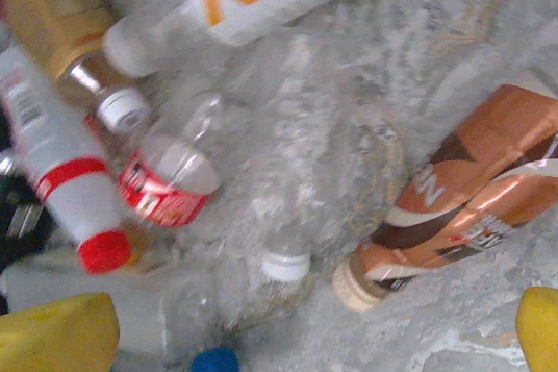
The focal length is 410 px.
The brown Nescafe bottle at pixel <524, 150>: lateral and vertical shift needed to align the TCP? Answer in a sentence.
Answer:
For a straight-on approach to the brown Nescafe bottle at pixel <524, 150>, shift the end effector 3.5 in right and 0.0 in up.
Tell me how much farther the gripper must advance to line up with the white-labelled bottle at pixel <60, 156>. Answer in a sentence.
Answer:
The remaining forward travel before the fingers are even with the white-labelled bottle at pixel <60, 156> is 7.4 in.
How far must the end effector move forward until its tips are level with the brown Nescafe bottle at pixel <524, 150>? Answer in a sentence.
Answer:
The remaining forward travel before the fingers are even with the brown Nescafe bottle at pixel <524, 150> is 3.5 in.
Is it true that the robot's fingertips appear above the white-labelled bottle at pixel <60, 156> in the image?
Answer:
No.
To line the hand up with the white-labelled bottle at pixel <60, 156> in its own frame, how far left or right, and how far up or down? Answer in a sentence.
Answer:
Aligning the claw with the white-labelled bottle at pixel <60, 156> in the gripper's own frame takes 7.0 in left and 1.9 in down.
